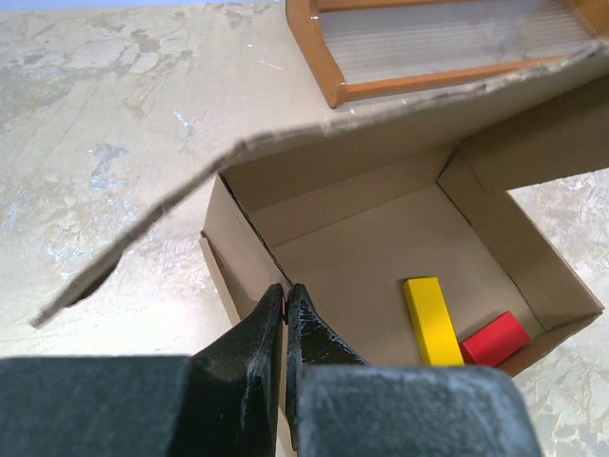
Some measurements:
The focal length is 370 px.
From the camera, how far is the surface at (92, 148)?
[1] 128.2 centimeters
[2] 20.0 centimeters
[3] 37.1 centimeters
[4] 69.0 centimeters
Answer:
3
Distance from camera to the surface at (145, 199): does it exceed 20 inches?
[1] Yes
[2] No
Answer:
2
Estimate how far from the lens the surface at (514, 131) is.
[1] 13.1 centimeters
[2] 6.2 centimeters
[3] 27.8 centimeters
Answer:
3
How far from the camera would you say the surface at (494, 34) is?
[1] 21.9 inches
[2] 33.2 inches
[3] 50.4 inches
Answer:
1
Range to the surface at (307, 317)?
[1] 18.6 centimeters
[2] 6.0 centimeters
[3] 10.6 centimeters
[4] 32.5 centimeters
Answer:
3
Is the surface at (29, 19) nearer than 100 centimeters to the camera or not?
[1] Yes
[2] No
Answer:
1
